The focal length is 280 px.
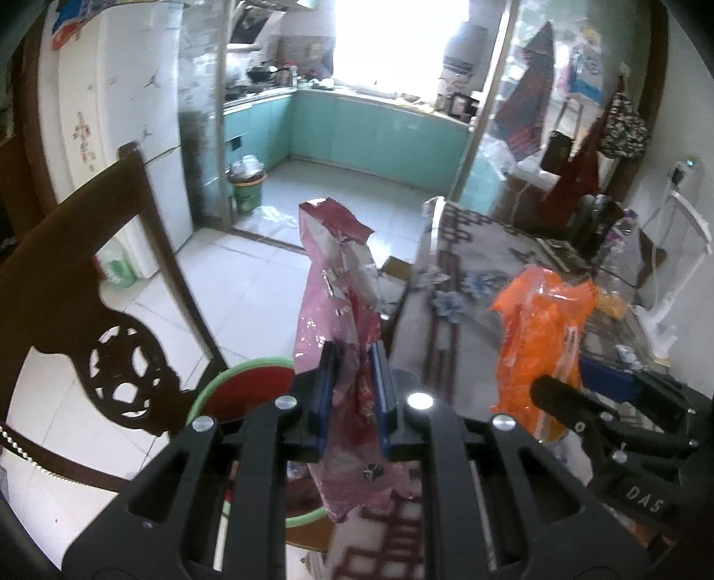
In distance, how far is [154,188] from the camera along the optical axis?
108.6 cm

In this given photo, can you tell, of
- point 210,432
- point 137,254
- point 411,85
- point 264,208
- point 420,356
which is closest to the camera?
point 210,432

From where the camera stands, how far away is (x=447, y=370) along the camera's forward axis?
33.2 centimetres

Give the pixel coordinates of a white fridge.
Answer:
(120, 133)

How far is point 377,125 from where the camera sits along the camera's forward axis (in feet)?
7.411

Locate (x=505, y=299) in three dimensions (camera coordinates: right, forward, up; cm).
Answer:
(8.6, 14.1, -1.1)

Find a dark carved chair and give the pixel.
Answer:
(89, 321)

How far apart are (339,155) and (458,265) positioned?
7.924 feet

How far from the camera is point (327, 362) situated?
4.00 inches

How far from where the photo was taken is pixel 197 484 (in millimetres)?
42

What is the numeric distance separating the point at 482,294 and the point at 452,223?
22.7cm

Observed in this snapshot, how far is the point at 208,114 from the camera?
3.724 ft

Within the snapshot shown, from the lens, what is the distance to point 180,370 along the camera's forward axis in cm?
96.5

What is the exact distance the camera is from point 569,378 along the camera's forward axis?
0.100 m

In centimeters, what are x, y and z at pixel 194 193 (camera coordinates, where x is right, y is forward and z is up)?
(-104.2, 149.7, 56.2)

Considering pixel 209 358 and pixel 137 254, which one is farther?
pixel 137 254

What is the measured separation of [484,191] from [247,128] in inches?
64.09

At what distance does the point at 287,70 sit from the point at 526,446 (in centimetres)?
307.8

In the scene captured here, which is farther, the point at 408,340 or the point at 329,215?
the point at 408,340
